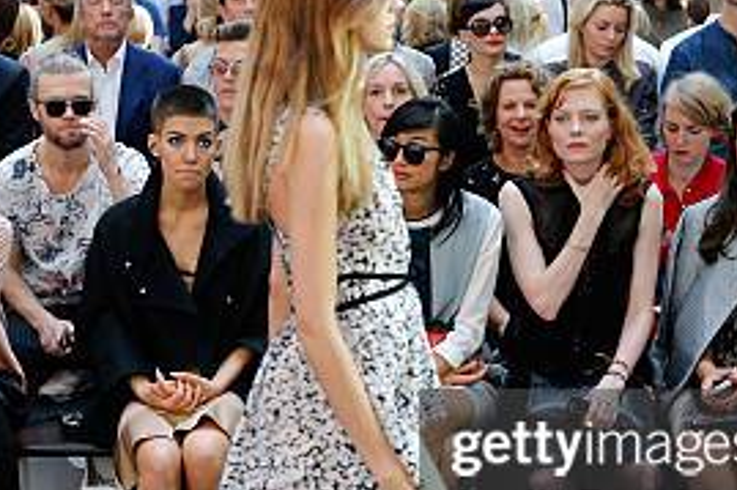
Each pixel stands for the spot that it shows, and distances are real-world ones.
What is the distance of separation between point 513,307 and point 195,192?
0.99 m

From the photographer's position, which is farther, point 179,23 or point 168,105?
point 179,23

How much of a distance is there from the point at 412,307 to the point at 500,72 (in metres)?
2.37

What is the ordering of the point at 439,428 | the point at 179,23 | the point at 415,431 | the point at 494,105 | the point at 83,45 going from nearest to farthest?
the point at 415,431, the point at 439,428, the point at 494,105, the point at 83,45, the point at 179,23

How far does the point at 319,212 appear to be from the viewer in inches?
138

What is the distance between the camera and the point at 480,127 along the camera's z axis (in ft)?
21.4

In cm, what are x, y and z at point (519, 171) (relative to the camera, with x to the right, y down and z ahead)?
(46, -23, 593)

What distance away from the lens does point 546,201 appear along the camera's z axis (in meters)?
5.58

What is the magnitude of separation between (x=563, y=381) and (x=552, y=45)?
103 inches

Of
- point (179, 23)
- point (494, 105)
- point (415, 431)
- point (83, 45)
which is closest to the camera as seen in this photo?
point (415, 431)

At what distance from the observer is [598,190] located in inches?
218

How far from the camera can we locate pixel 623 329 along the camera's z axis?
5.54 metres

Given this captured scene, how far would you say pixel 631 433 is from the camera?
214 inches

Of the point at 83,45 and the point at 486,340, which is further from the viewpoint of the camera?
the point at 83,45

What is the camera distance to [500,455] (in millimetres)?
5465

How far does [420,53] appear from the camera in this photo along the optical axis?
283 inches

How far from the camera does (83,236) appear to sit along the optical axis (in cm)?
582

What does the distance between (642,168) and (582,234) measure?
0.27m

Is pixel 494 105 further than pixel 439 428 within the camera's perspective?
Yes

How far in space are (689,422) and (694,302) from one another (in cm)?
34

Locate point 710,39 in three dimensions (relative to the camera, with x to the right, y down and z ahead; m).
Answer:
(1.30, -0.78, 7.36)

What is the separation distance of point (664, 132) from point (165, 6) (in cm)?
698

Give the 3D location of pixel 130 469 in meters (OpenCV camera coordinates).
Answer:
(-0.64, 0.61, 5.10)
